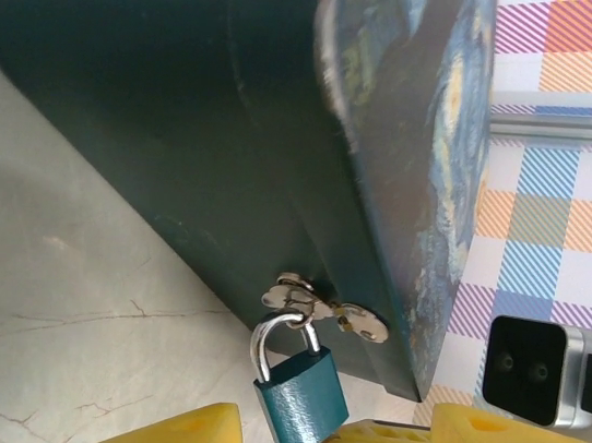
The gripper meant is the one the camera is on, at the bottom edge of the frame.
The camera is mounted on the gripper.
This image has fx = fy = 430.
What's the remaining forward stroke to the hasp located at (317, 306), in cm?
around 3.4 centimeters
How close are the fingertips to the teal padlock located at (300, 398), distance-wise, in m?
around 0.029 meters
